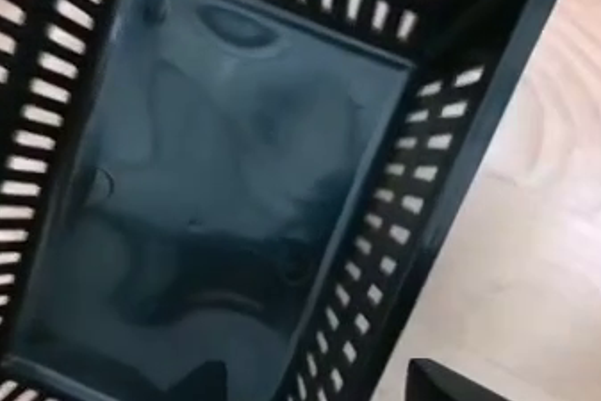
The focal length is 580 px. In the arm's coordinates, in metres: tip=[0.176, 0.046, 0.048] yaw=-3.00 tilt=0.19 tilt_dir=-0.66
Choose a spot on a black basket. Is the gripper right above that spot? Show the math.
Black basket: at (195, 127)
Spot straight below the gripper: (320, 333)
Offset right in the image ~ -0.037 m
Offset up in the image ~ 0.049 m
Image right, in the arm's axes = (cos(yaw), sin(yaw)) = (cos(-3.00), sin(-3.00)) = (-0.990, -0.141)
Image up, in the arm's axes = (-sin(yaw), cos(yaw)) = (0.141, -0.990)
Move = offset right * image right + offset up * image up = -0.037 * (-0.990, -0.141) + 0.049 * (0.141, -0.990) = (0.044, -0.043) m
Target = tip + move = (0.176, 0.046) + (0.044, -0.043) = (0.220, 0.003) m
Length of the move = sqrt(0.044**2 + (-0.043)**2) = 0.062 m
Lined up (within 0.02 m)? 0.062 >= 0.02, so no
